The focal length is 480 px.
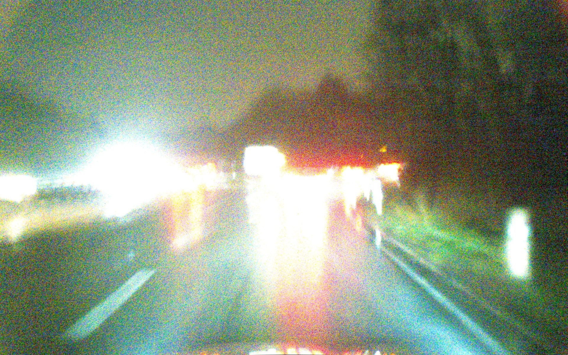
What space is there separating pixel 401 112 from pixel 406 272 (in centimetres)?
3257

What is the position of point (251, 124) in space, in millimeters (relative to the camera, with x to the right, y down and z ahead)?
(-3235, -4143, 41781)

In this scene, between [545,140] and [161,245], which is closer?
[161,245]

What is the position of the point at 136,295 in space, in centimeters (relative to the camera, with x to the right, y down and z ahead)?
(-184, 140, 580)

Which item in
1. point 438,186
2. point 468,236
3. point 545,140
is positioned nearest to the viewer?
point 468,236

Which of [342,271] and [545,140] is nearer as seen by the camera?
[342,271]

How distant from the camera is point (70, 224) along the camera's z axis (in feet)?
48.8

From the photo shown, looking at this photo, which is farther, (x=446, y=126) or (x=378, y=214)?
(x=446, y=126)

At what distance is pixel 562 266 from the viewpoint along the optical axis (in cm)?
736

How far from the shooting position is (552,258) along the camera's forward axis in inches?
308

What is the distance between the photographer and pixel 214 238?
10.6 m

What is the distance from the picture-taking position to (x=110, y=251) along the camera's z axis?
9.10 metres

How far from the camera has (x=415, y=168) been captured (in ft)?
87.1

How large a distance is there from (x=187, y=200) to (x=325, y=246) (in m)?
22.3

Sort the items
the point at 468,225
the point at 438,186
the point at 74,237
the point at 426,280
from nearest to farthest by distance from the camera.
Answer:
1. the point at 426,280
2. the point at 74,237
3. the point at 468,225
4. the point at 438,186

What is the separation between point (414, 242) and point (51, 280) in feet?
23.4

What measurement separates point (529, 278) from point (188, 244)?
6219 mm

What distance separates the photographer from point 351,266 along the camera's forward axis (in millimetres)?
7769

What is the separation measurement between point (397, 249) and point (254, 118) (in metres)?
33.2

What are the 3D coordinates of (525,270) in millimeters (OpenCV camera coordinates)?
(3307, 1280, 6666)

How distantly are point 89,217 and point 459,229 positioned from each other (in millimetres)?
12562

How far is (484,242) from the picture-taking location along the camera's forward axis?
377 inches

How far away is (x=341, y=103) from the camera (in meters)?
72.9
